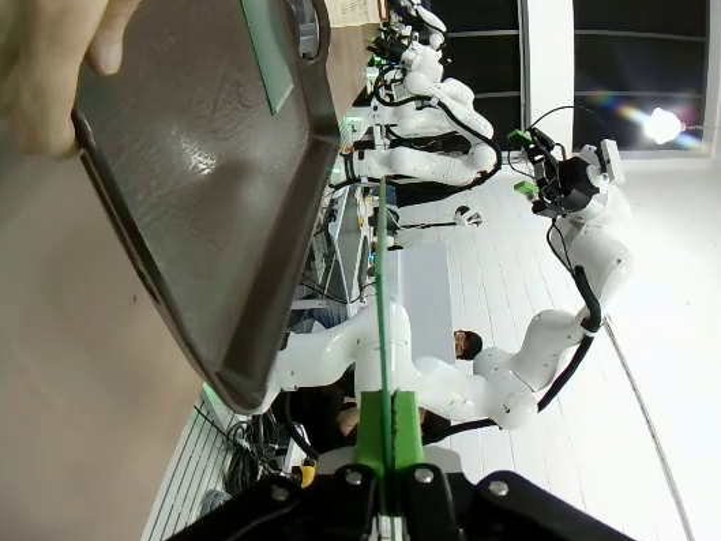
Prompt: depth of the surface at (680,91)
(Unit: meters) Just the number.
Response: 4.704

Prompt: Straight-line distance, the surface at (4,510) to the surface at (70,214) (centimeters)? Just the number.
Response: 26.8

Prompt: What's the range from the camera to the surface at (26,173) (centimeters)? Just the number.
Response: 34.4

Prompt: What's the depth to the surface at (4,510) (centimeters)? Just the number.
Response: 27.5

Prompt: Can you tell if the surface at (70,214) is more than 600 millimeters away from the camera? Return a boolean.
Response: False

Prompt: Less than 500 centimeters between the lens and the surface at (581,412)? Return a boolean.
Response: True

